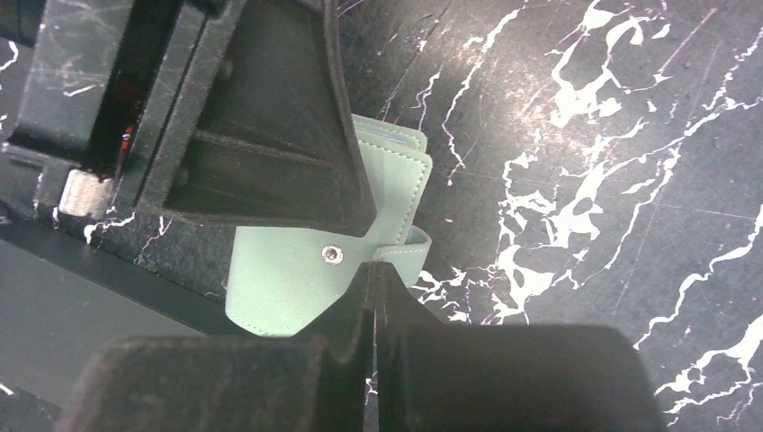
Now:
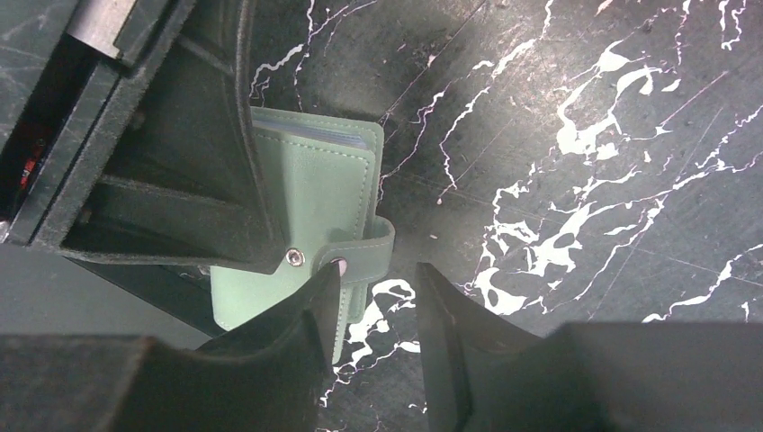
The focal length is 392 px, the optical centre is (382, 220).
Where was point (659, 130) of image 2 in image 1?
[659, 78]
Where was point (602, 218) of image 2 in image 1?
[617, 176]
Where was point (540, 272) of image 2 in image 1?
[563, 243]
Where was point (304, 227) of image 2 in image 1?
moved
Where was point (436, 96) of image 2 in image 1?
[432, 78]
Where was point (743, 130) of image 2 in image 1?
[746, 64]
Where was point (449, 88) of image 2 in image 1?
[443, 69]
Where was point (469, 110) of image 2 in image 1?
[465, 87]
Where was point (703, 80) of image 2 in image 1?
[692, 21]
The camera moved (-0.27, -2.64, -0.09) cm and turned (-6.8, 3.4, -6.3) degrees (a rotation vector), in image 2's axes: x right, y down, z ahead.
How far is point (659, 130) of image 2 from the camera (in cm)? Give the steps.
Same point in image 1: (659, 78)
Lens distortion: small
Corrected for the turn = (659, 78) rotated by (6.8, -3.4, 6.3) degrees = (653, 61)
Disparity in y = 61 - 130 = -69 px
Pixels from centre = 61 - 220 = -159 px
Depth = (focal length × move down - pixels from centre × move ahead) / disparity = (392 × (-2.64) - (-159) × (-0.09)) / (-69) = (-1034.88 - 14.31) / (-69) = -1049.19 / (-69) = 15.2 cm
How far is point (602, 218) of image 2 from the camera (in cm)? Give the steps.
Same point in image 1: (617, 176)
Lens distortion: small
Corrected for the turn = (617, 176) rotated by (6.8, -3.4, 6.3) degrees = (596, 155)
Disparity in y = 155 - 218 = -63 px
Pixels from centre = 155 - 220 = -65 px
Depth = (focal length × move down - pixels from centre × move ahead) / disparity = (392 × (-2.64) - (-65) × (-0.09)) / (-63) = (-1034.88 - 5.85) / (-63) = -1040.73 / (-63) = 16.5 cm
